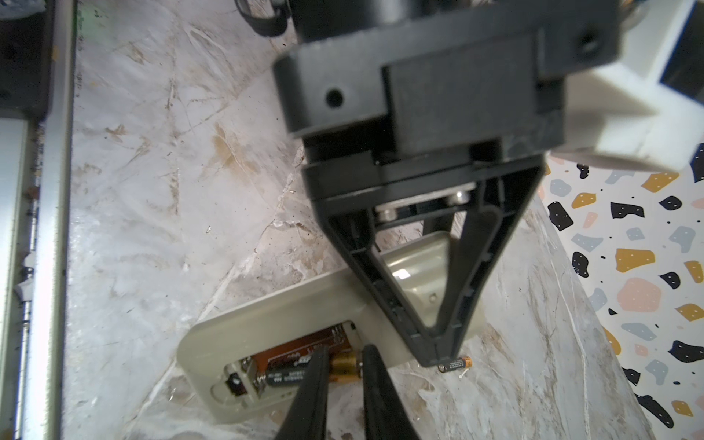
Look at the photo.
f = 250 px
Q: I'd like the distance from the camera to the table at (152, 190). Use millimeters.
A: Approximately 191 mm.
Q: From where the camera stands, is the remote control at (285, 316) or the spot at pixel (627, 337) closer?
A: The remote control at (285, 316).
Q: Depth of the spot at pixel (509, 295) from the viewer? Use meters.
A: Approximately 0.359 m.
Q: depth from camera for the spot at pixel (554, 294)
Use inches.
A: Approximately 16.6 in.
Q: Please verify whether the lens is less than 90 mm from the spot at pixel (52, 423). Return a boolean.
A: False
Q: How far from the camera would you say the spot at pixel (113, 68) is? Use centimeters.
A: Approximately 20.8 cm.
